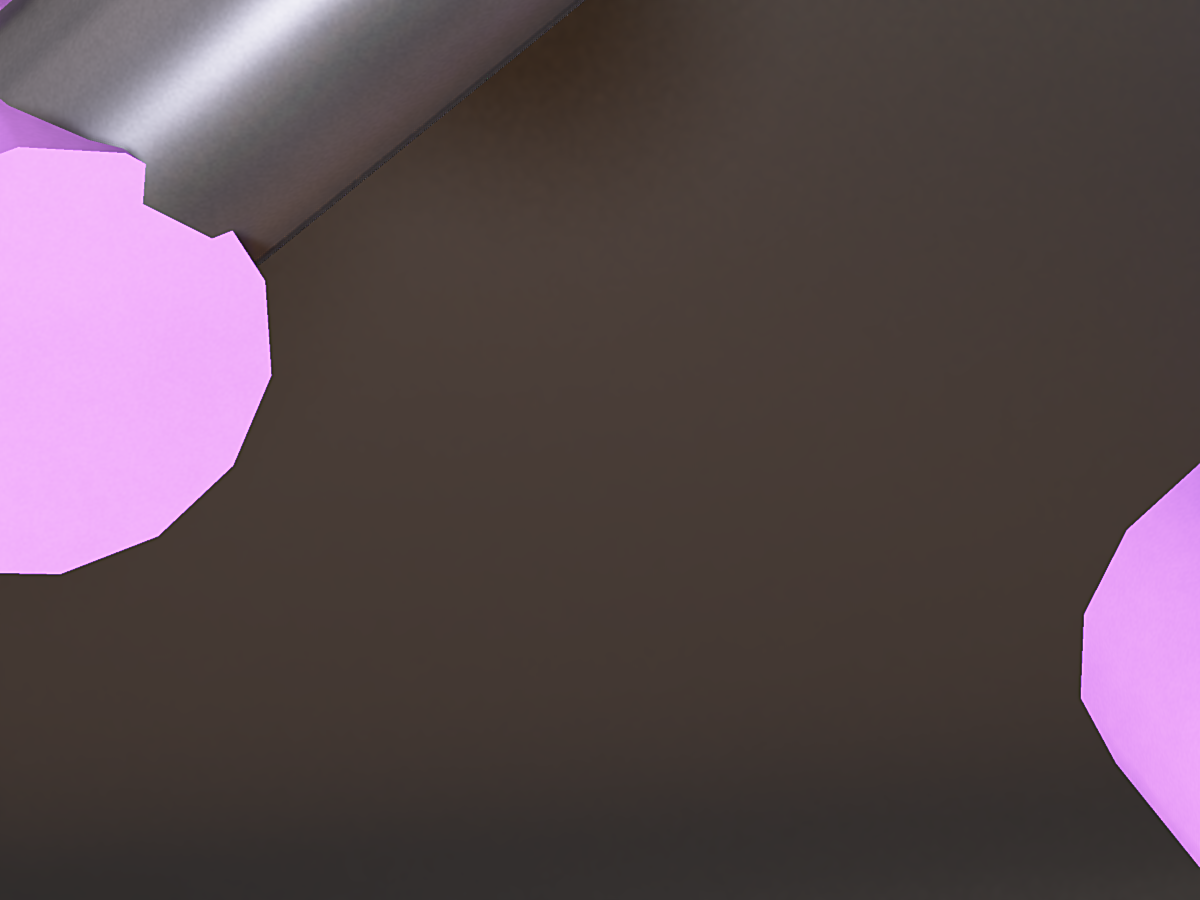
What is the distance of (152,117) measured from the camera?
1.885ft

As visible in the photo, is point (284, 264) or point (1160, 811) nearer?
point (1160, 811)

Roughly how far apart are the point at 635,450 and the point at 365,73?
0.253m

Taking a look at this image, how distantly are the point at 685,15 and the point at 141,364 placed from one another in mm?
193

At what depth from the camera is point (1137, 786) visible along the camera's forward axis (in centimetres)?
64.5

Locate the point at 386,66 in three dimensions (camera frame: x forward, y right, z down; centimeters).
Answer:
(56.9, -2.9, -5.2)

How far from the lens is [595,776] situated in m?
0.866

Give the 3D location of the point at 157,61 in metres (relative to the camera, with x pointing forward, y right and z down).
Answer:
(0.572, -0.061, -0.053)

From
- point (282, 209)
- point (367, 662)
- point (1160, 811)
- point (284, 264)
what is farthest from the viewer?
point (367, 662)

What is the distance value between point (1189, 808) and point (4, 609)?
336 mm

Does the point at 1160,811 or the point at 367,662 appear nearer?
the point at 1160,811

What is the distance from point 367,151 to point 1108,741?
155mm

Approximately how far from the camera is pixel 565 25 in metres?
0.760

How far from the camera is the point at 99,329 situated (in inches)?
23.13

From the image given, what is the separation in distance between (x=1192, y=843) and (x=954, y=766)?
8.87 inches

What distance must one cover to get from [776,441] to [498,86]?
0.091 m

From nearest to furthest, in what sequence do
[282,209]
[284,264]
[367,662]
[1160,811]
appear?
[282,209], [1160,811], [284,264], [367,662]

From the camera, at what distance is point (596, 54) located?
763mm

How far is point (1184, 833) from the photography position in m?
0.622

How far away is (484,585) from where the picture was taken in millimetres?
842

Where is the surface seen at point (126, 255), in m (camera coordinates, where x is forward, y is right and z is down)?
(0.583, -0.066, -0.027)

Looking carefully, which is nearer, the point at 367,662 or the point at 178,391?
the point at 178,391

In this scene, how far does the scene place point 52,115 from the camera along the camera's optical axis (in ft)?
1.904
